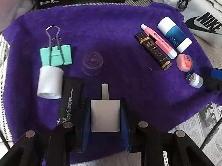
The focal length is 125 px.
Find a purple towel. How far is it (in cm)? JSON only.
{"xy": [107, 34], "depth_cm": 20.7}
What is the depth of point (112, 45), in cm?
19.7
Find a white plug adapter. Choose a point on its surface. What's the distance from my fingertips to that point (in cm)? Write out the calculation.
Where the fingertips would meet: at (104, 101), depth ~ 13.1 cm
White plug adapter: at (105, 115), depth ~ 10.2 cm
Ahead = object depth - fingertip depth = 10.2 - 13.1 = -2.9 cm
Right of the fingertips ~ 0.1 cm
Down from the fingertips ~ 0.5 cm
Distance = sqrt(ahead**2 + right**2 + down**2) = sqrt((-2.9)**2 + 0.1**2 + 0.5**2) = 2.9 cm
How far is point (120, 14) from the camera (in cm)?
21.4
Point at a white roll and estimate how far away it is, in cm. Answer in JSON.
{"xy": [50, 83], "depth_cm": 12.4}
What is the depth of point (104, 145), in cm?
12.4
